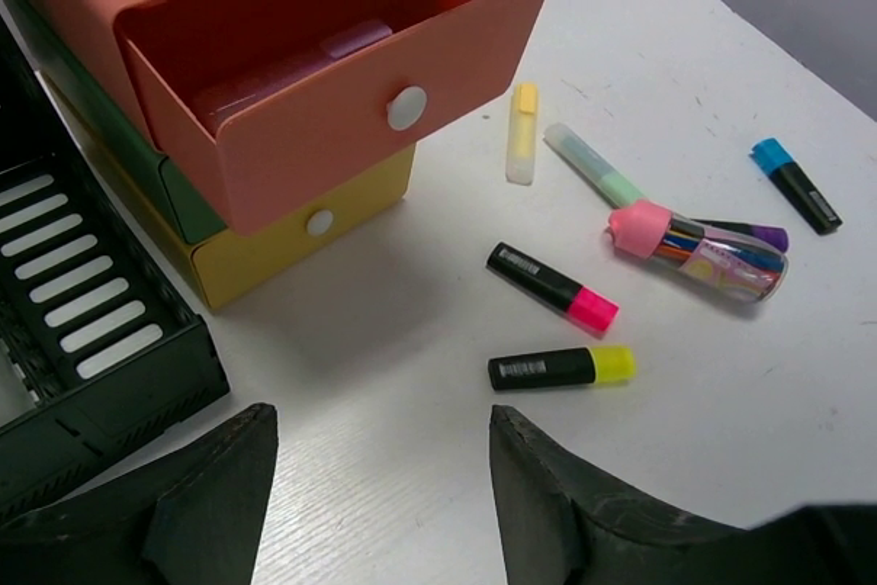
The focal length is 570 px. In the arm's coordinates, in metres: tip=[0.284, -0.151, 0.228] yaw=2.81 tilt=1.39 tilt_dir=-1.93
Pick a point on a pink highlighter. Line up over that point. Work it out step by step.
Pink highlighter: pixel (553, 286)
Going straight down, the gripper lands at: (345, 559)
Offset right in the picture ≈ 0.145 m
Offset up in the picture ≈ 0.198 m
Picture right, in the arm's axes = (cos(yaw), sin(yaw)) = (cos(2.81), sin(2.81)) = (-0.946, 0.326)
Picture up, in the arm's axes = (-sin(yaw), cos(yaw)) = (-0.326, -0.946)
Move = offset right × picture right + offset up × picture up = 0.145 × (-0.946, 0.326) + 0.198 × (-0.326, -0.946) = (-0.202, -0.140) m
New position = tip + move = (0.284, -0.151) + (-0.202, -0.140) = (0.082, -0.291) m
Distance to move = √((-0.202)² + (-0.140)²) = 0.246 m
Lined up before the move (within 0.02 m)? 0.246 ≥ 0.02, so no
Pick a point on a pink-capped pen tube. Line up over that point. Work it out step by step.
Pink-capped pen tube: pixel (703, 254)
Going straight down, the gripper lands at: (345, 559)
Offset right in the picture ≈ 0.262 m
Offset up in the picture ≈ 0.223 m
Picture right, in the arm's axes = (cos(yaw), sin(yaw)) = (cos(2.81), sin(2.81)) = (-0.946, 0.326)
Picture up, in the arm's axes = (-sin(yaw), cos(yaw)) = (-0.326, -0.946)
Move = offset right × picture right + offset up × picture up = 0.262 × (-0.946, 0.326) + 0.223 × (-0.326, -0.946) = (-0.321, -0.126) m
New position = tip + move = (0.284, -0.151) + (-0.321, -0.126) = (-0.037, -0.277) m
Distance to move = √((-0.321)² + (-0.126)²) = 0.345 m
Lined up before the move (within 0.02 m)? 0.345 ≥ 0.02, so no
